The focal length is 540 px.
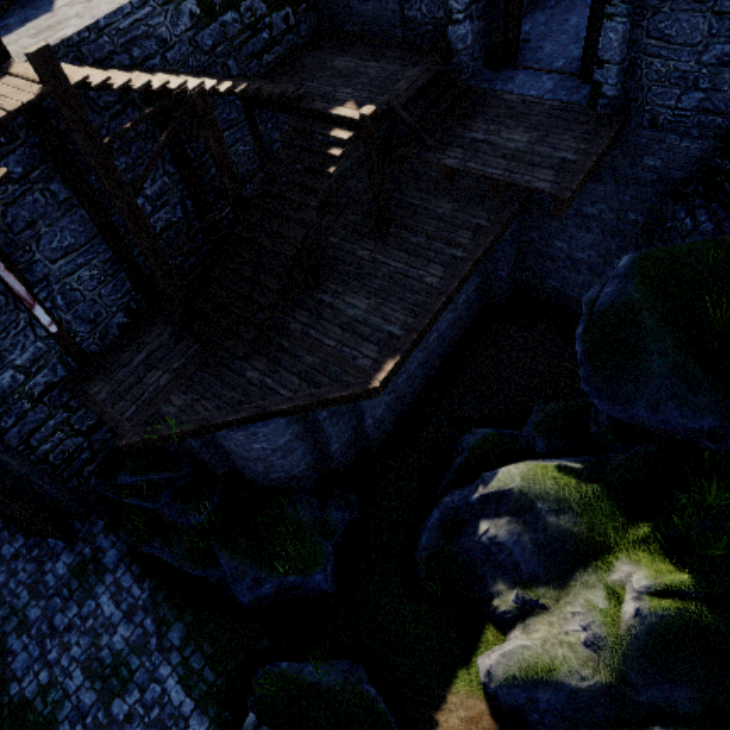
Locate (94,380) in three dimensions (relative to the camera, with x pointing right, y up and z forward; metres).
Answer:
(-6.17, -0.31, 11.86)

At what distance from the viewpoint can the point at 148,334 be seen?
40.8 feet

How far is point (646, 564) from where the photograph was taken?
31.2 feet

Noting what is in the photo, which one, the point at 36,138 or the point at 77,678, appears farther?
the point at 77,678

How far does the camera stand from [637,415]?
9.79 metres

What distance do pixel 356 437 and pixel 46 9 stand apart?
11668mm

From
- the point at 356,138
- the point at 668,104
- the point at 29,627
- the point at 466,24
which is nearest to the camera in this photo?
the point at 668,104

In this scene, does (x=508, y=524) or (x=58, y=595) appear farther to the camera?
(x=58, y=595)

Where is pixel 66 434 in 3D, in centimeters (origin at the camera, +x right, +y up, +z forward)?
(-720, -163, 1264)

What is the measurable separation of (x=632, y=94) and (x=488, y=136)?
9.21 ft

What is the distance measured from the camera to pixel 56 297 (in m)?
10.7

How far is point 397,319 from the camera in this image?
38.6 feet

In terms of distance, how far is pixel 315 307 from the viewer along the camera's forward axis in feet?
40.2

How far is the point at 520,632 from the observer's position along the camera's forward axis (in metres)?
11.0

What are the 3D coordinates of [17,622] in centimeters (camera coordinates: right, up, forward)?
(-845, -618, 1307)

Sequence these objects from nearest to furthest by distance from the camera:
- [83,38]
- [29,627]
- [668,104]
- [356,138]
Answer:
[83,38] → [668,104] → [29,627] → [356,138]

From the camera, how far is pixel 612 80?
10.6m

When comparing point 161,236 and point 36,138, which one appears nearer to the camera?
point 36,138

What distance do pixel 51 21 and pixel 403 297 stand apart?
353 inches

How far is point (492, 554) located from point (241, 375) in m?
6.14

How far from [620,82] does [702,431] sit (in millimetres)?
6769

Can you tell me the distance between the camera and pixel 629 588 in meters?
9.49

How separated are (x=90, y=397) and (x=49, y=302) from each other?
7.40 ft
